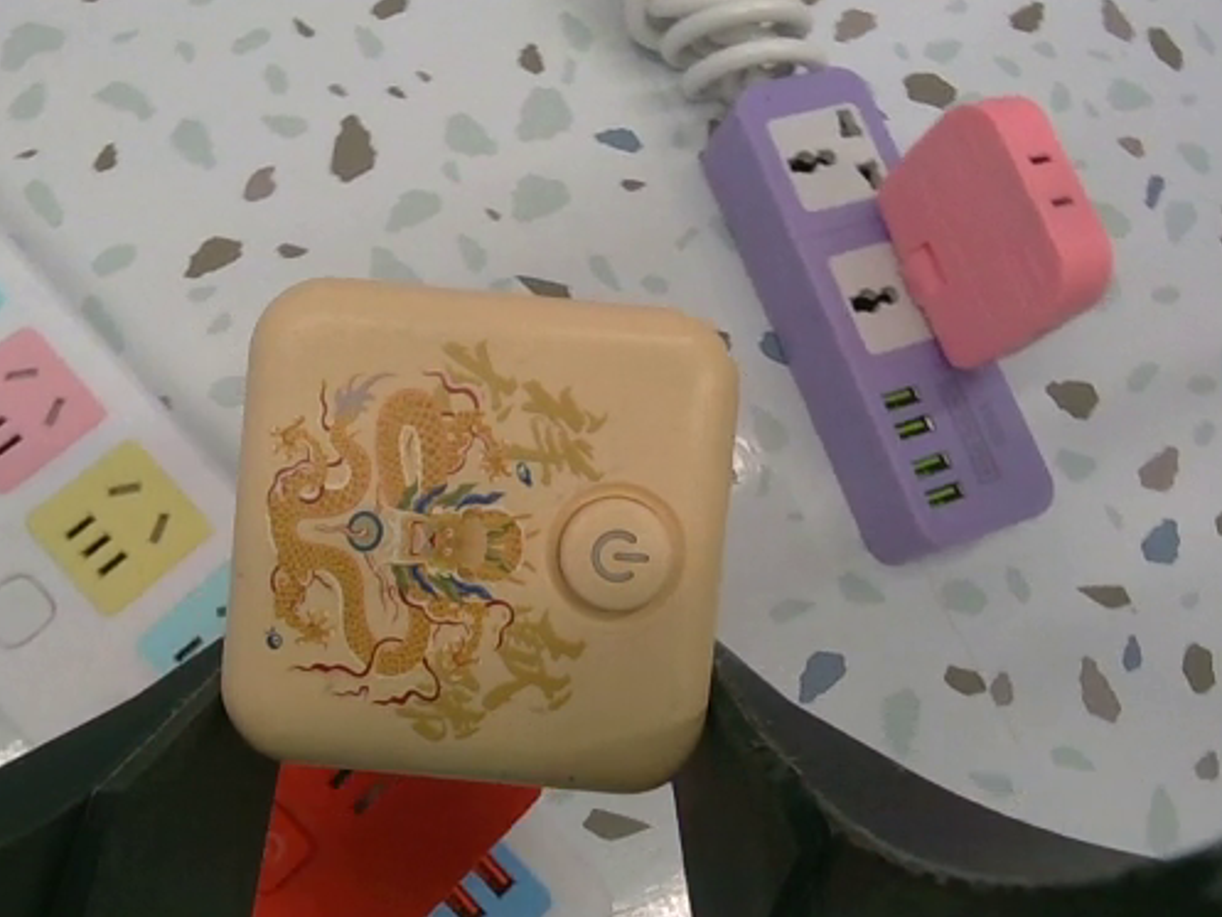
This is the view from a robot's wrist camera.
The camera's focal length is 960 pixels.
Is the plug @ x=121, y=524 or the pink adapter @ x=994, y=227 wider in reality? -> the pink adapter
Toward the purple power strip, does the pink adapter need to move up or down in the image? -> down
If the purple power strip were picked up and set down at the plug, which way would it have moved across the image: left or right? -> left
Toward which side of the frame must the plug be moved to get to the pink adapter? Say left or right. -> right
